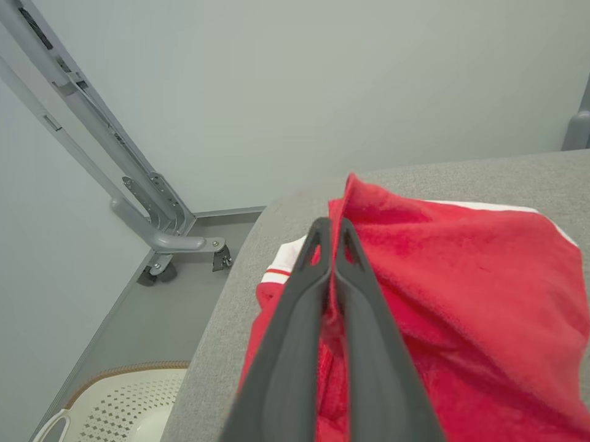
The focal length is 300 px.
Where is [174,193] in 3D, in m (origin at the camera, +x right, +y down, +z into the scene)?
(-0.340, -0.081, 0.887)

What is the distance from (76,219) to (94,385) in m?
0.339

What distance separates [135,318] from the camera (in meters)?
0.846

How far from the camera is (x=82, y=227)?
68.6 centimetres

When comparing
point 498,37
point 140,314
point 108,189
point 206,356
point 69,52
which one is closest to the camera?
point 206,356

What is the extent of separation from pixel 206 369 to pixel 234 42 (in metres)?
0.532

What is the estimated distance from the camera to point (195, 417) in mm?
243

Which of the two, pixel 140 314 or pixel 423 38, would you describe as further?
pixel 140 314

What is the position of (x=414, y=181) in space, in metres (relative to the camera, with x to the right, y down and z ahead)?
(0.133, -0.044, 0.324)

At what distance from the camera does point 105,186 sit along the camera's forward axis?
735 millimetres

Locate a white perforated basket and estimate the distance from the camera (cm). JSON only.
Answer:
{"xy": [125, 398], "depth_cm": 57.9}

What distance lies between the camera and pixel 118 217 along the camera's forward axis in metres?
0.763

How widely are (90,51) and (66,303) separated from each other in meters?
0.514

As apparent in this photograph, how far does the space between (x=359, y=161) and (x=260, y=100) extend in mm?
254

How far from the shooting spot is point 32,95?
59.6 centimetres

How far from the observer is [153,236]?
830 millimetres

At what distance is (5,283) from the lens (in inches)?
21.94

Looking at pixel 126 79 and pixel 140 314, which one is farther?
pixel 140 314
